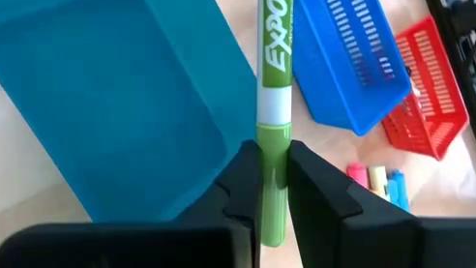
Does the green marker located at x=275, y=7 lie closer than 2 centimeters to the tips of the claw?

no

